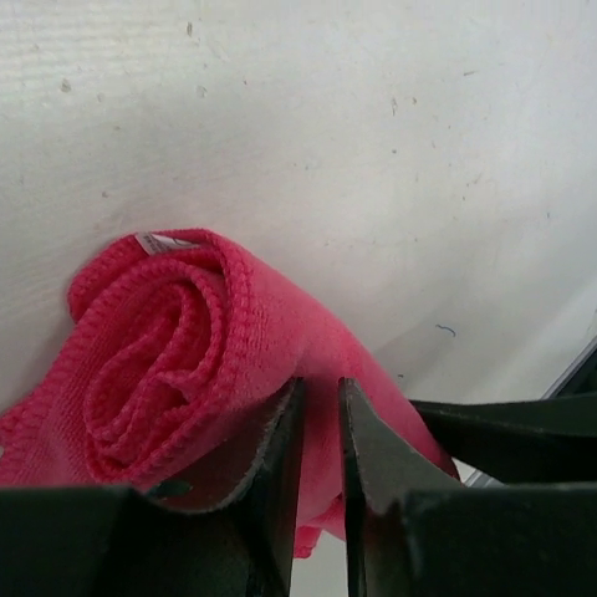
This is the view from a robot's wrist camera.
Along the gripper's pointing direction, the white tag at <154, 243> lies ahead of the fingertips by 3.4 cm.
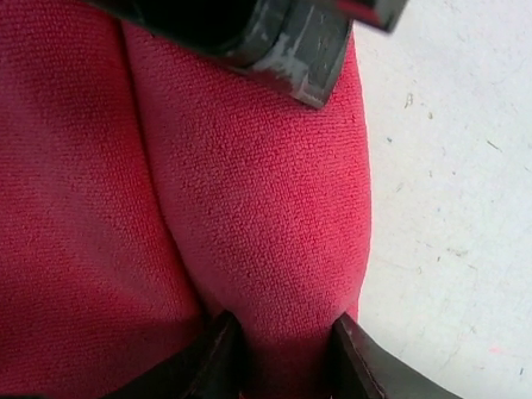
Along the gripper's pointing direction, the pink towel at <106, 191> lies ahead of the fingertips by 0.9 cm.
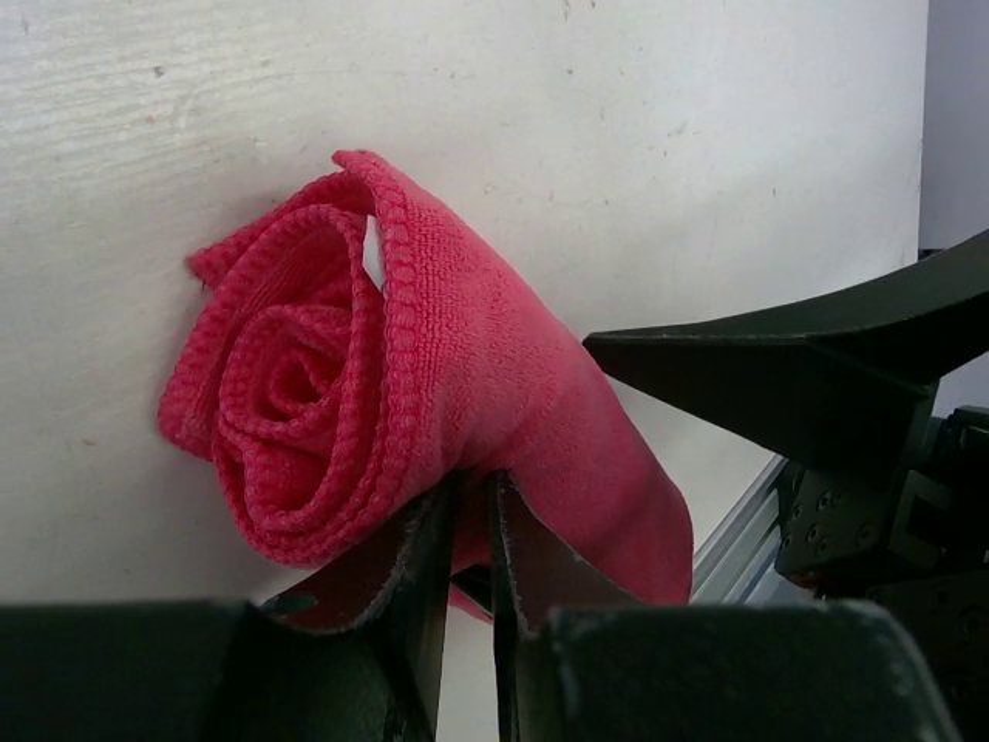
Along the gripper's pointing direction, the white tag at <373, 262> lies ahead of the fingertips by 1.0 cm.
